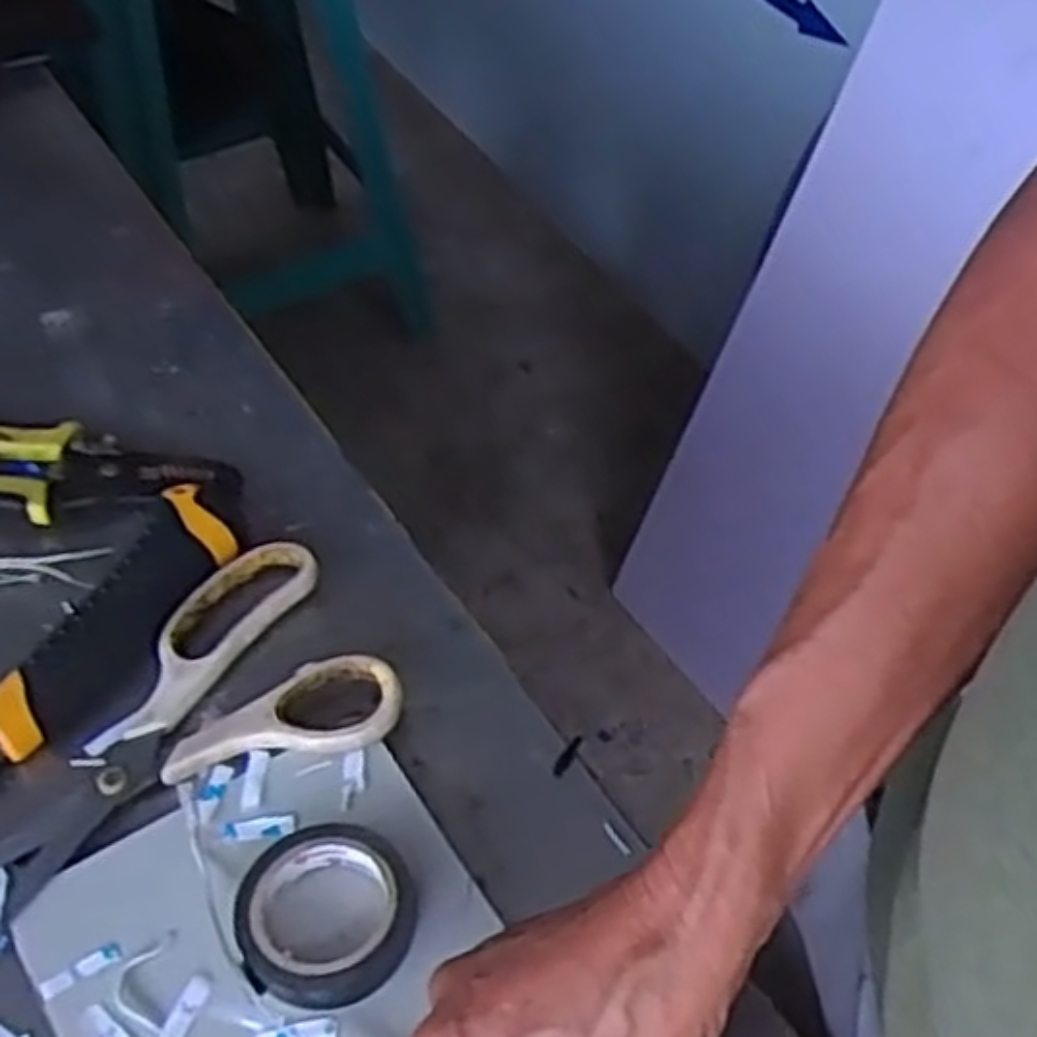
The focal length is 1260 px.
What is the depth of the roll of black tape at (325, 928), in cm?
43.3
